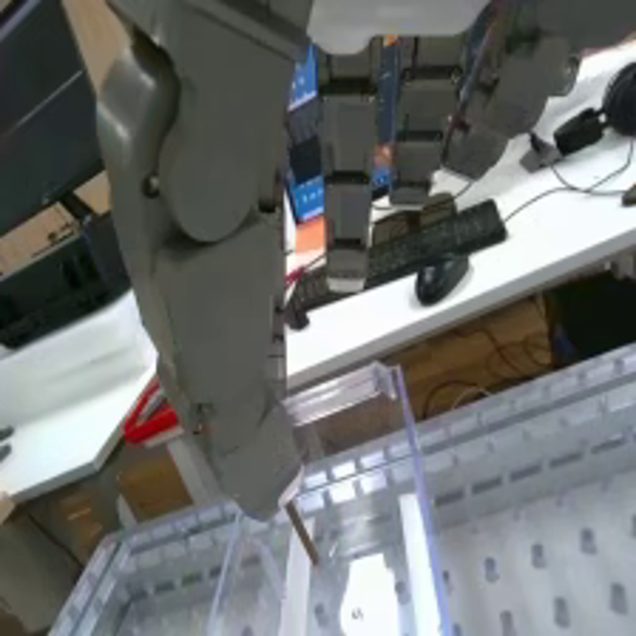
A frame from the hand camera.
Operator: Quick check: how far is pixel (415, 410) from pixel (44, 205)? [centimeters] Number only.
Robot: 147.2
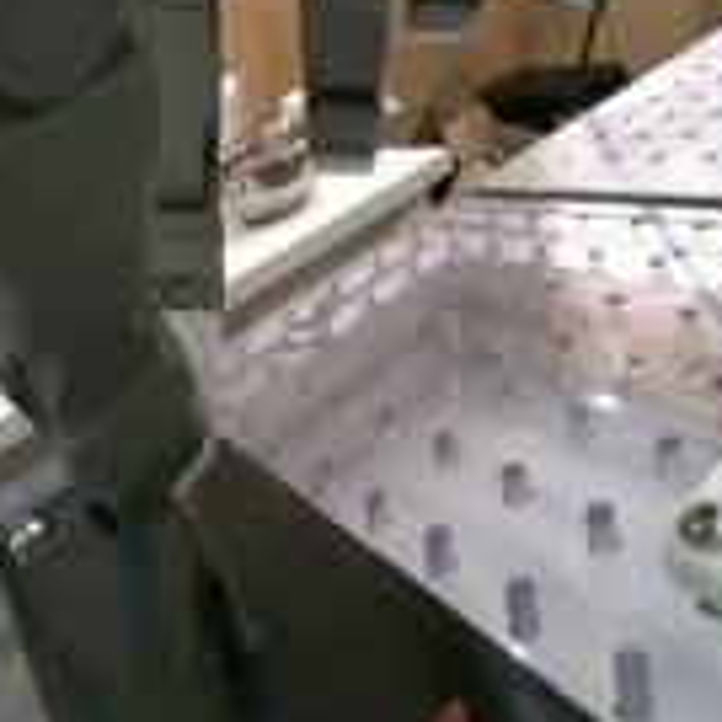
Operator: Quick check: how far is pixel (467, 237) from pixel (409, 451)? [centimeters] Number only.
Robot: 14.1
